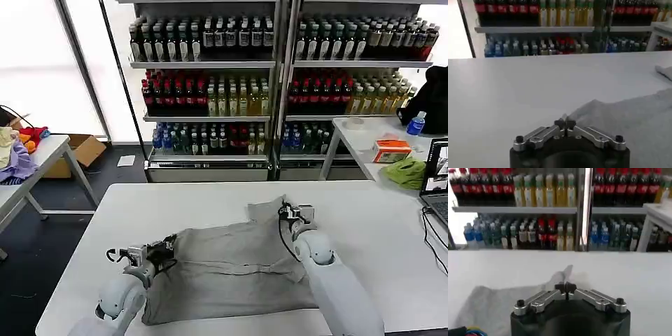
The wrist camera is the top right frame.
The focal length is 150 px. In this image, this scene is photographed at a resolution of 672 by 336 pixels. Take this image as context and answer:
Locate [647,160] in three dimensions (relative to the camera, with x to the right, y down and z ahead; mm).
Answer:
(103, 89, 177)

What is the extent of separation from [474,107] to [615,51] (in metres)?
1.30

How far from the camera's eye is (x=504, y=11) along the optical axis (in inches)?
40.75

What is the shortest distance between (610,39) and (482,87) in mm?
1358

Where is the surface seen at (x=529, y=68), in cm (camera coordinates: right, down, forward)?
(-7.5, -3.8, 37.1)

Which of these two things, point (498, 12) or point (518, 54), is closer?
point (498, 12)

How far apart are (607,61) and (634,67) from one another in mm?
71

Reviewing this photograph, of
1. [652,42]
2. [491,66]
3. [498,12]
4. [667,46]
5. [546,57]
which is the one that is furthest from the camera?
[667,46]

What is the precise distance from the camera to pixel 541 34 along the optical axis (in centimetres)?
138.1

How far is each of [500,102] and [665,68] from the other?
419mm

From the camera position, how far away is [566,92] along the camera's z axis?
0.29 m

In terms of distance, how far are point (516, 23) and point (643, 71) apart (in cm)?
97.7

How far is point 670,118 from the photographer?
241mm

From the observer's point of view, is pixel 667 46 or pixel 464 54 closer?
pixel 667 46

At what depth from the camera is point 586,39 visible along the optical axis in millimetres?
1378

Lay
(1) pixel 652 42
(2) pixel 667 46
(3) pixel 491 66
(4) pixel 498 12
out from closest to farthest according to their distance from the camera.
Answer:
(3) pixel 491 66
(4) pixel 498 12
(1) pixel 652 42
(2) pixel 667 46

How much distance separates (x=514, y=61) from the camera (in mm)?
407

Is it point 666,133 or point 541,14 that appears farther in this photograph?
point 541,14

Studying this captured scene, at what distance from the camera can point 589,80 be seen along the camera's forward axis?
33.8 centimetres

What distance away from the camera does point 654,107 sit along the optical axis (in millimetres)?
262

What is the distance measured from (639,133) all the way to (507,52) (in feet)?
3.70

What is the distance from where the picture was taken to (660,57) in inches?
19.17

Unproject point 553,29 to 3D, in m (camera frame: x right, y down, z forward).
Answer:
(-0.046, -0.410, 1.137)
